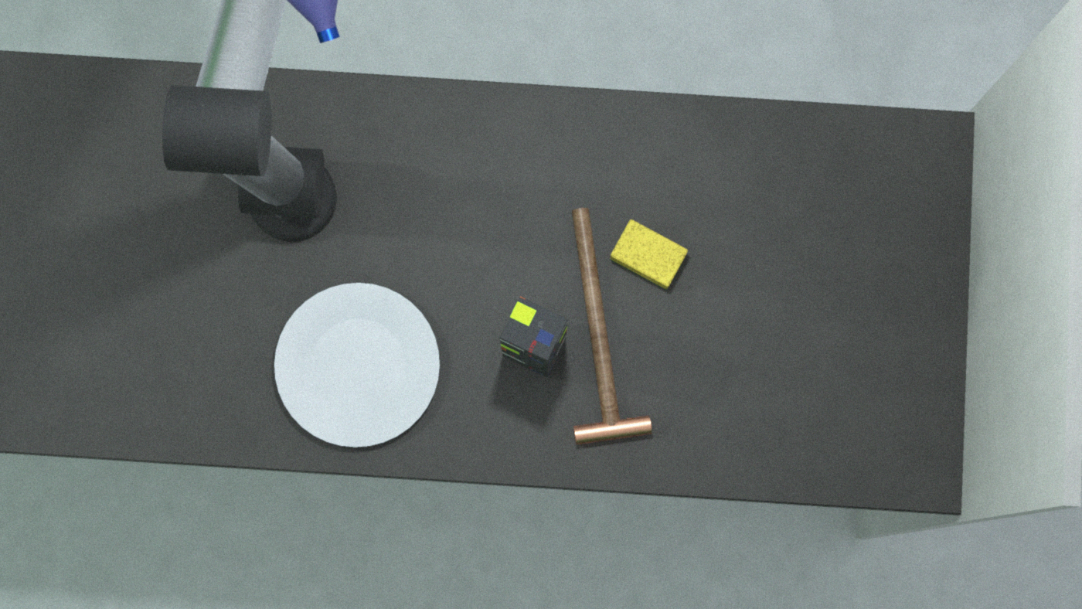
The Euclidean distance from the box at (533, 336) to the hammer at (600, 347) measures 0.7 ft.
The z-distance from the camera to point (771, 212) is 9.4 ft.
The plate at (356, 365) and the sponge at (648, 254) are 1.5 ft apart.
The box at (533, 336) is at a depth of 8.6 ft.
